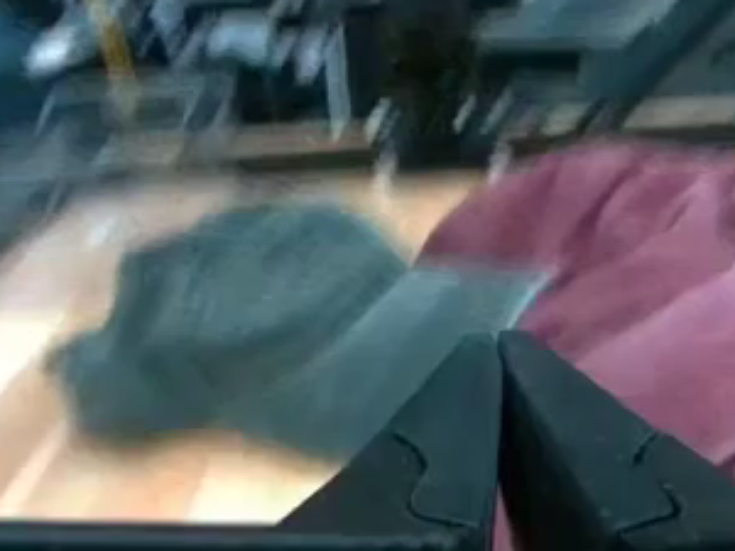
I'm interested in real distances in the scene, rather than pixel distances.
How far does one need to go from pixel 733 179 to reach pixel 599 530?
18.34 inches

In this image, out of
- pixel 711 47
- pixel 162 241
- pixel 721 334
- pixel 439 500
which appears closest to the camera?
pixel 439 500

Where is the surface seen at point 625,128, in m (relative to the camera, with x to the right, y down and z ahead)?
(0.252, -0.143, 0.749)

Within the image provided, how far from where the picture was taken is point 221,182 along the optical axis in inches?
28.83

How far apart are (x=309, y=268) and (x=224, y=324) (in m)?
0.075

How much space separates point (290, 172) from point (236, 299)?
0.376 metres

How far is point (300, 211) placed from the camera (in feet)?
1.622

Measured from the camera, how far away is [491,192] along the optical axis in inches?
19.35

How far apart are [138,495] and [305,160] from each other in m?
0.463

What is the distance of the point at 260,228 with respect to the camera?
497 millimetres

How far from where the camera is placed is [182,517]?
0.360 m

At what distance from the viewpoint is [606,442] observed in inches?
2.81

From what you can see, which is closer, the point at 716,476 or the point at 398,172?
the point at 716,476

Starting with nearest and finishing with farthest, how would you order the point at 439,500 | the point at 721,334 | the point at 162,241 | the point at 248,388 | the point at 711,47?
the point at 439,500
the point at 721,334
the point at 248,388
the point at 162,241
the point at 711,47

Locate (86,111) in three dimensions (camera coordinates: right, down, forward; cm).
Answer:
(-24.9, -14.8, 72.1)

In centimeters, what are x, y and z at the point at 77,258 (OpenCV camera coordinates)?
(-22.1, -1.4, 62.4)

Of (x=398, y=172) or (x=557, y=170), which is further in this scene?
(x=398, y=172)

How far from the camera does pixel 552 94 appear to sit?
74.8cm

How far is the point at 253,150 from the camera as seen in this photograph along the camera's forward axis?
81.3 cm

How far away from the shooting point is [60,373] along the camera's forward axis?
421 millimetres

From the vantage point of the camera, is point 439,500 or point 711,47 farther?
point 711,47

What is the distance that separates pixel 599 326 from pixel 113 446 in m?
0.248

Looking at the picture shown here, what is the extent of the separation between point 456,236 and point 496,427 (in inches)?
16.48
